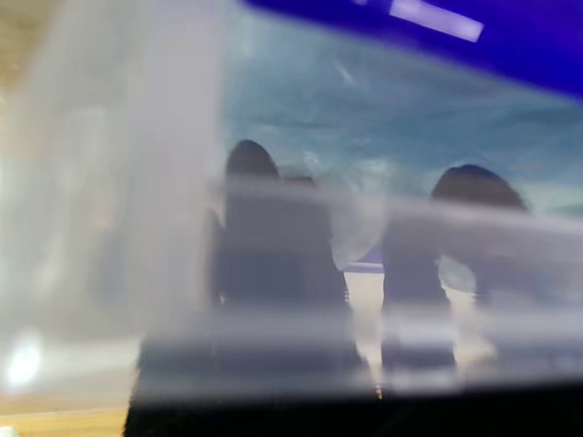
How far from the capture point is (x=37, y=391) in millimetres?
284

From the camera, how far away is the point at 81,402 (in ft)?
0.951

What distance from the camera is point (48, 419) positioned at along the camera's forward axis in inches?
11.04

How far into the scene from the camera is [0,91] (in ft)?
0.383

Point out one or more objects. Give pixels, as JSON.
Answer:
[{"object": "crate wall", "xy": [116, 212]}]

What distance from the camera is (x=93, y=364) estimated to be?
0.972 feet

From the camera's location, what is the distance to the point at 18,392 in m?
0.280

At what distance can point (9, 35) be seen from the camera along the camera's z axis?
92 mm
